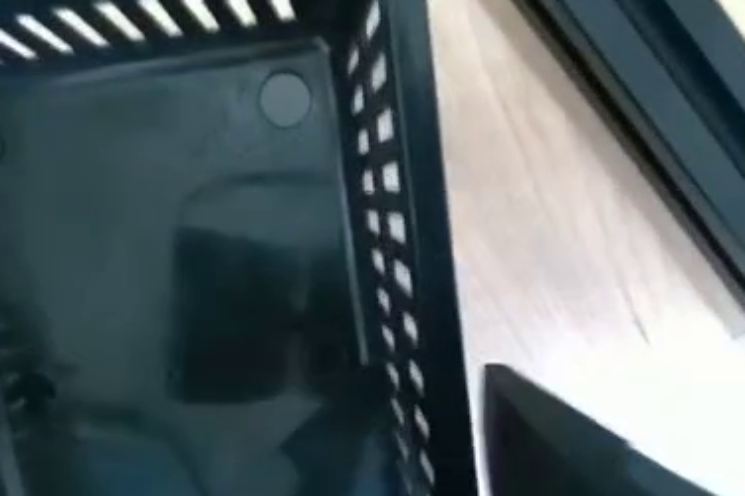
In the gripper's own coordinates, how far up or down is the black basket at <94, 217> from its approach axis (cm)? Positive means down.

-1.8

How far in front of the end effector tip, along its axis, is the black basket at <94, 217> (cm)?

5.6

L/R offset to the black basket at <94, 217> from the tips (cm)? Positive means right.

-7.9

